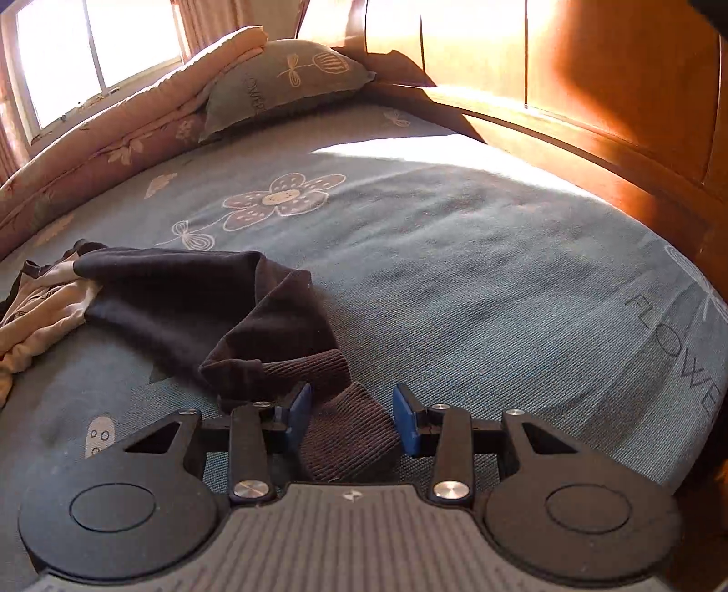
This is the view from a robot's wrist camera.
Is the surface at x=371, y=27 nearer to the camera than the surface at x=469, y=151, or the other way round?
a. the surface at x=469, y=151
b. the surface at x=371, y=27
a

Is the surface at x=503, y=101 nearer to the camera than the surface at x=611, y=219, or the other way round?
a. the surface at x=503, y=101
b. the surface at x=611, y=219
b

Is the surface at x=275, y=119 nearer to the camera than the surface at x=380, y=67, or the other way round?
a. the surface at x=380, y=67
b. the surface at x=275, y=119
a

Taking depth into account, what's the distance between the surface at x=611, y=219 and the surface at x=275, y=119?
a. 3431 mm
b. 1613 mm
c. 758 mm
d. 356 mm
c

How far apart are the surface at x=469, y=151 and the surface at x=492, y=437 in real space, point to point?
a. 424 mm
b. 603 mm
a

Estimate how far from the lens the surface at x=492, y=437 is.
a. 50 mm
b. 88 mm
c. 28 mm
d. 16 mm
b

